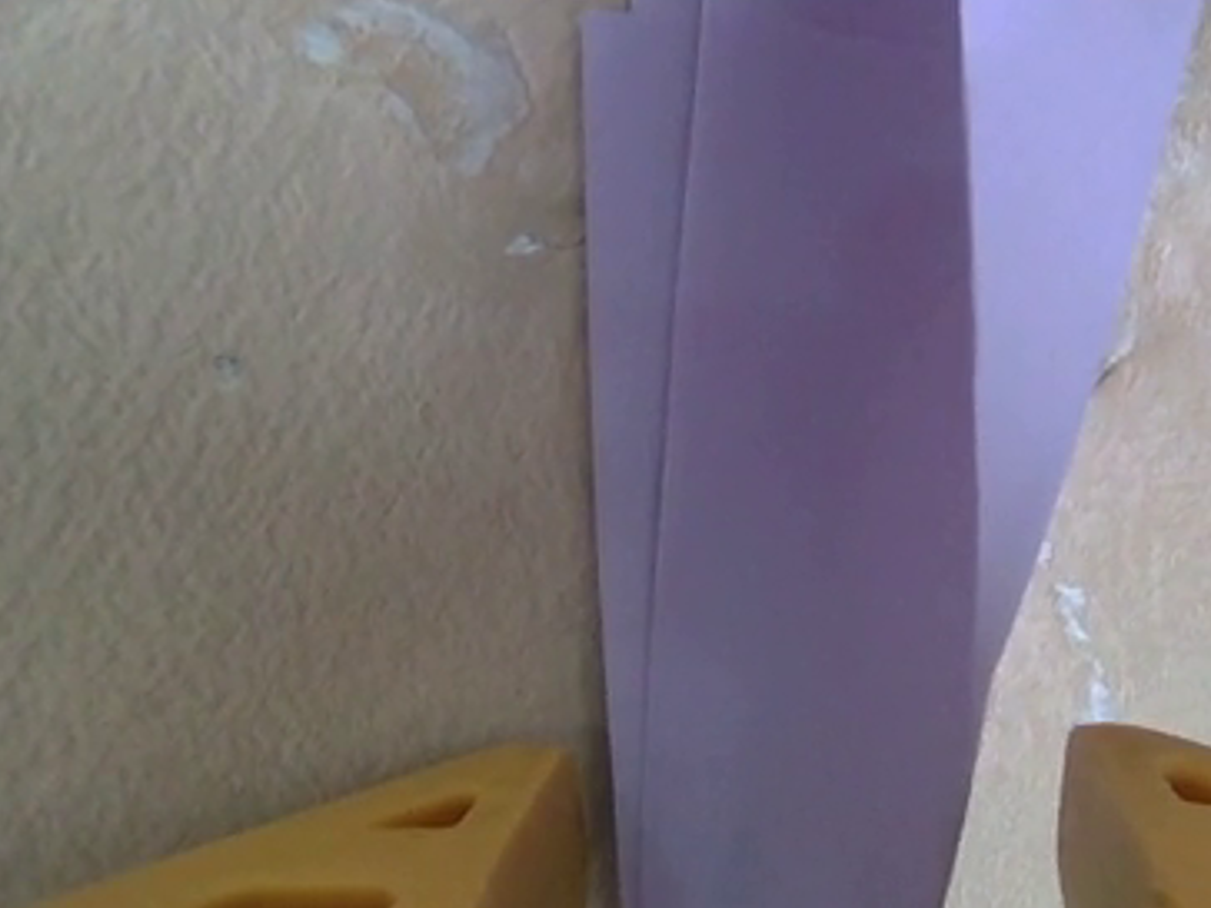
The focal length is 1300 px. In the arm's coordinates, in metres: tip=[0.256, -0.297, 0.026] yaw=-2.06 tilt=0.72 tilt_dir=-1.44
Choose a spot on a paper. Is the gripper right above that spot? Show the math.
Paper: pixel (813, 390)
Going straight down, the gripper lands at: (783, 772)
Error right in the image ≈ 0.001 m
Error up in the image ≈ 0.029 m
Image right, in the arm's axes = (cos(yaw), sin(yaw)) = (cos(-2.06), sin(-2.06)) = (-0.470, -0.883)
Image up, in the arm's axes = (-sin(yaw), cos(yaw)) = (0.883, -0.470)
Move = error right × image right + error up × image up = 0.001 × (-0.470, -0.883) + 0.029 × (0.883, -0.470) = (0.025, -0.015) m
Target = tip + move = (0.256, -0.297) + (0.025, -0.015) = (0.281, -0.312) m
Distance to move = √(0.025² + (-0.015)²) = 0.029 m
Lined up (within 0.02 m)? 0.029 ≥ 0.02, so no
